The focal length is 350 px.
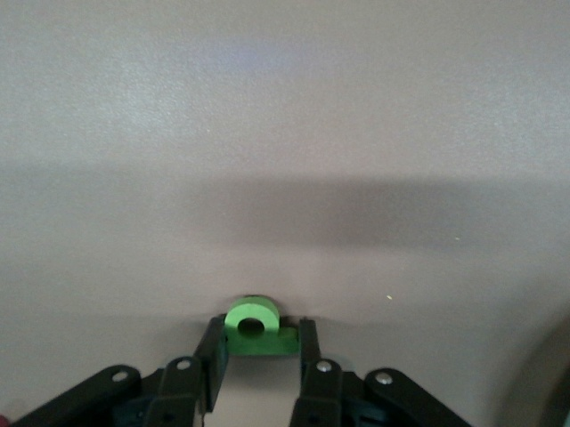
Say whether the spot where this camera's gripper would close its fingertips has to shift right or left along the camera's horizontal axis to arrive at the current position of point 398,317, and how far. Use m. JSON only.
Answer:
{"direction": "right", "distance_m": 0.063}

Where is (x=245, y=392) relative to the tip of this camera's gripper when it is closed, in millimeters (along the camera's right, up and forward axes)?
(-10, -27, 3)

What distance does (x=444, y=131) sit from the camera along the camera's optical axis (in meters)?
0.15

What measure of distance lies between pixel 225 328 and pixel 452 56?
15.0cm

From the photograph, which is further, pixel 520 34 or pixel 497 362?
pixel 497 362

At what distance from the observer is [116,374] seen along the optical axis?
0.11m

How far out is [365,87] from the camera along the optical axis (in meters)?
0.14

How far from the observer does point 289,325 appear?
0.528 ft

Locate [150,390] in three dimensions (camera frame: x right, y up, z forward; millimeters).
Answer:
(-45, -57, 111)

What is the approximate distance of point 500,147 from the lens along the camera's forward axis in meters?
0.15

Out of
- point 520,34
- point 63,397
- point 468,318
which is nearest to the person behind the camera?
point 63,397

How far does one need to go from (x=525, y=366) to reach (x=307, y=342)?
112 mm

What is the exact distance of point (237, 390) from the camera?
16.7 centimetres

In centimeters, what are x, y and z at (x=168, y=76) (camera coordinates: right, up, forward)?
(-5.0, 5.8, 14.3)

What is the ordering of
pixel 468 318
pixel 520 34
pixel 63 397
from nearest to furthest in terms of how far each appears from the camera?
1. pixel 63 397
2. pixel 520 34
3. pixel 468 318

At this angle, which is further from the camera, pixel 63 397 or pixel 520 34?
pixel 520 34

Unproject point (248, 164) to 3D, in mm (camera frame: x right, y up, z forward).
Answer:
(-17, 22, 149)

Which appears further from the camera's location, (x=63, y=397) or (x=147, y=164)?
(x=147, y=164)

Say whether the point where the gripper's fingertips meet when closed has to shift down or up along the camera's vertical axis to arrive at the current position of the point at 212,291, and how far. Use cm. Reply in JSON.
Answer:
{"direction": "up", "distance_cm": 2.4}

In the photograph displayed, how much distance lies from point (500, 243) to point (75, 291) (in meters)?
0.20

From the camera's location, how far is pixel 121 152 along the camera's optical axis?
0.15 metres

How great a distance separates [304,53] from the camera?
14.1 cm

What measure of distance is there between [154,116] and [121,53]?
0.093ft

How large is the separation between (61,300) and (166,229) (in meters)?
0.06

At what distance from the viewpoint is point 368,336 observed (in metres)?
0.16

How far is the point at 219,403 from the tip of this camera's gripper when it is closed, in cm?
4.0

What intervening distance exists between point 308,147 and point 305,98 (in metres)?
0.02
